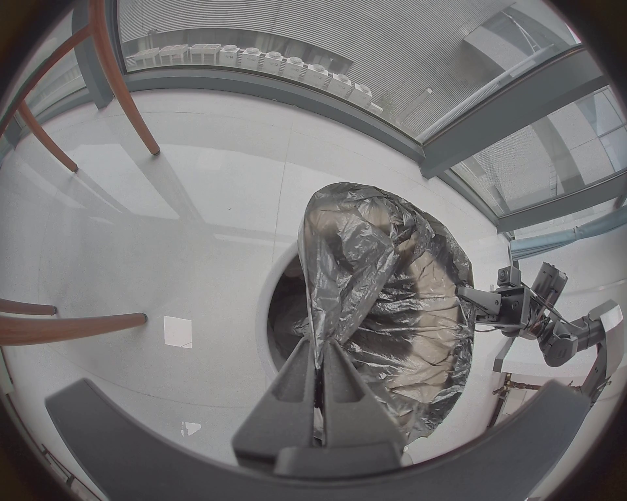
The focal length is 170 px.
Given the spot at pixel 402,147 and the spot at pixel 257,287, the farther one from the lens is the spot at pixel 402,147.
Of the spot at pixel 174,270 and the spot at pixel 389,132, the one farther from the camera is the spot at pixel 389,132.
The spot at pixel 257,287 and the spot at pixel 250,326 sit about 87 mm from each other.
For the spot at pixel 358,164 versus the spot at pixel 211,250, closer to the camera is the spot at pixel 211,250.
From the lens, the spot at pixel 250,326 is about 336 mm away.
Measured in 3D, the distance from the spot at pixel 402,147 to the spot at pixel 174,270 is 883 mm.
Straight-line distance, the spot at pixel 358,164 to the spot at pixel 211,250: 503 mm.
